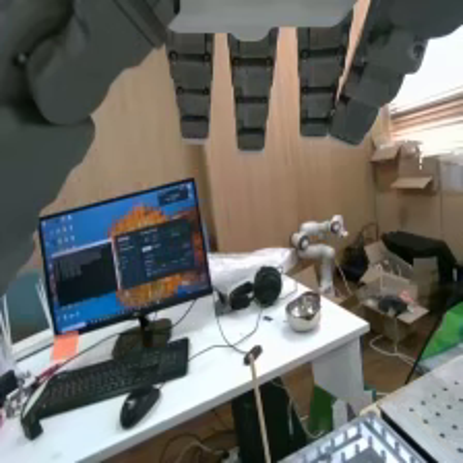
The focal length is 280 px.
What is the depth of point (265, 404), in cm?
104.2
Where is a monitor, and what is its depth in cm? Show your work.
Pixel: (143, 253)
Edges: (45, 279), (203, 238)
Span in pixels = √((203 - 45)² + (279 - 238)²) = 163 px
Real span ≈ 54.9 cm
Distance = focal length · real span / span in pixels = 280 · 54.9 / 163 = 94.3 cm
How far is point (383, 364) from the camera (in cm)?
189.5
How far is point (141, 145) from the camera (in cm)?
265.3
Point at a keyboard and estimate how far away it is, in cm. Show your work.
Pixel: (71, 389)
Edges: (37, 399), (186, 355)
Span in pixels = √((186 - 37)² + (399 - 355)²) = 155 px
Real span ≈ 43.4 cm
Distance = focal length · real span / span in pixels = 280 · 43.4 / 155 = 78.4 cm
